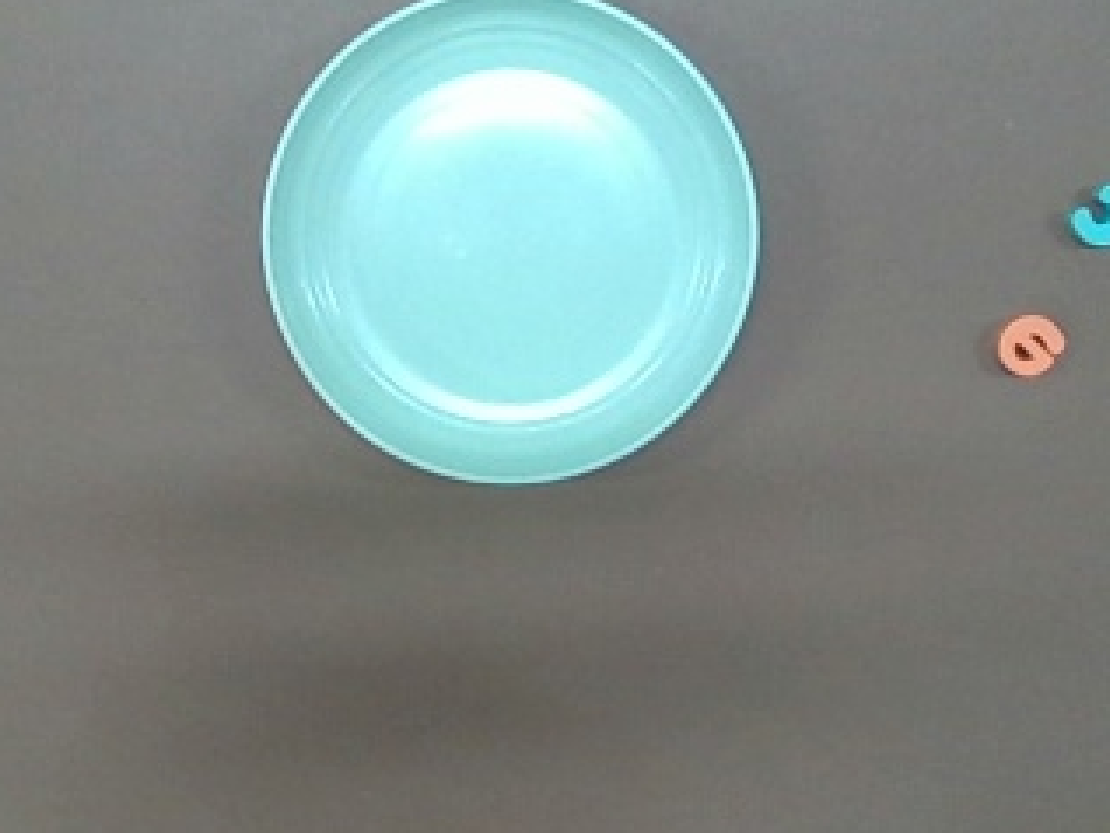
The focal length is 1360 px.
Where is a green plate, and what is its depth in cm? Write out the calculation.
Pixel: (512, 197)
Edge pixels: (264, 234), (758, 234)
Apparent size = 758 - 264 = 494 px
Physical size ~ 19.6 cm
Distance = focal length * physical size / apparent size = 1360 * 19.6 / 494 = 54.0 cm
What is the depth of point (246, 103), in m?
0.557
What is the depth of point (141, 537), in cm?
59.6
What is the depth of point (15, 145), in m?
0.564
